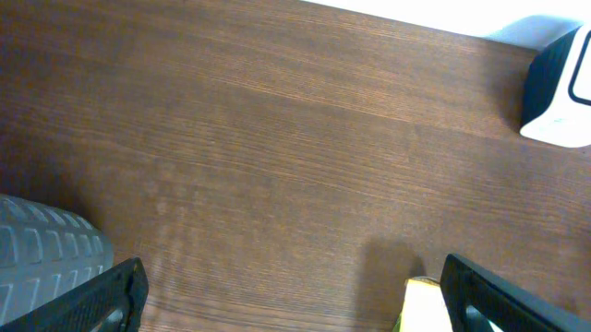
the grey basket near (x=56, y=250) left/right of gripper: Left
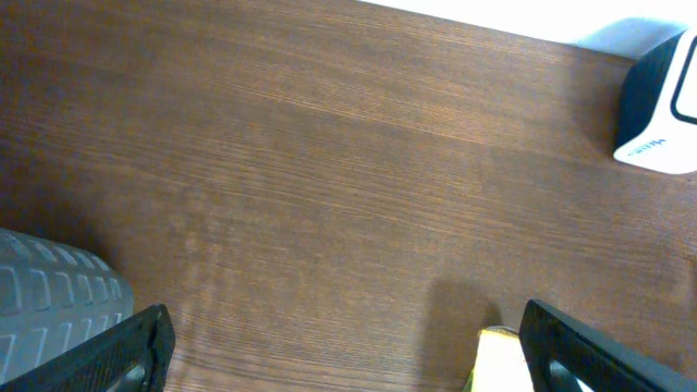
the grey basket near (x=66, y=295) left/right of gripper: Left
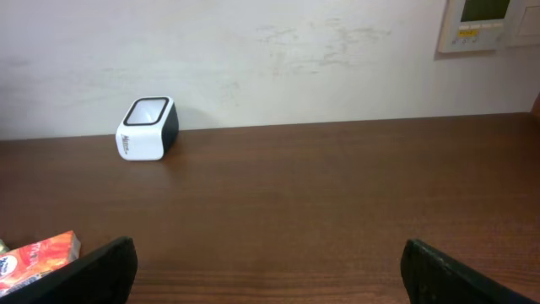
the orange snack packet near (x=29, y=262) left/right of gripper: Left
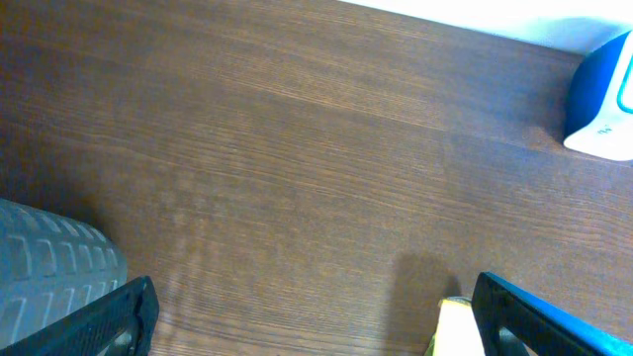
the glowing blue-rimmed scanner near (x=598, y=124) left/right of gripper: Right
